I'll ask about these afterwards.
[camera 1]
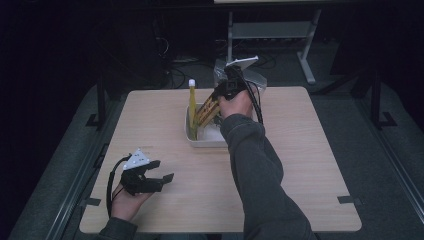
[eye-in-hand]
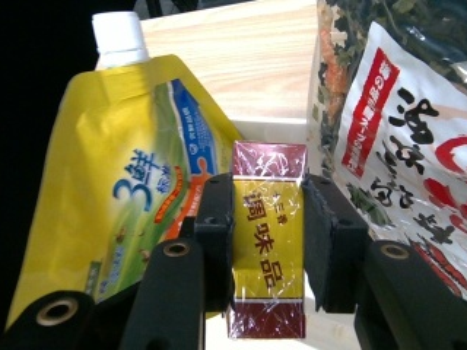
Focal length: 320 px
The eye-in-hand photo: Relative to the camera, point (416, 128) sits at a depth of 109 millimetres.
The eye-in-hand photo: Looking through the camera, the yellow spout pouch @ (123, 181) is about 149 millimetres away.
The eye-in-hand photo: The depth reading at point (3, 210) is 756 millimetres.
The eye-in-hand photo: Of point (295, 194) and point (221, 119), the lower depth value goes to point (295, 194).
